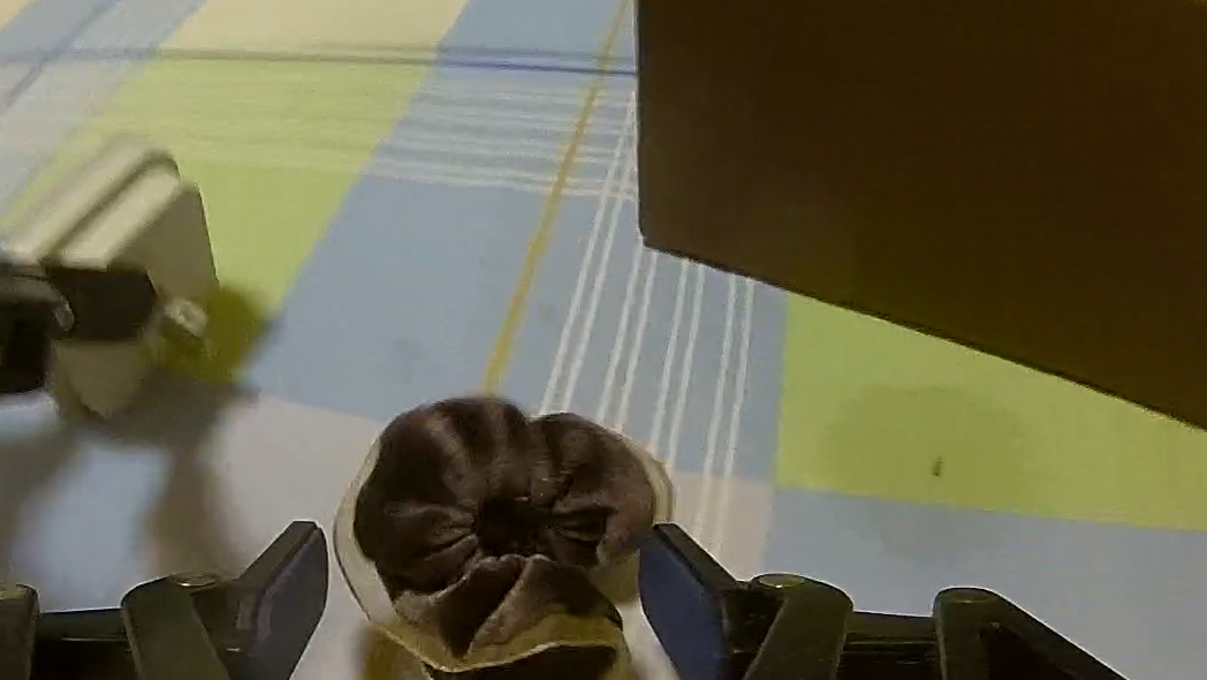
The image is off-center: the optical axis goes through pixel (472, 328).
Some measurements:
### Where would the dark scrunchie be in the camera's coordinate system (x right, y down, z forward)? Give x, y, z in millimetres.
(0, 30, 139)

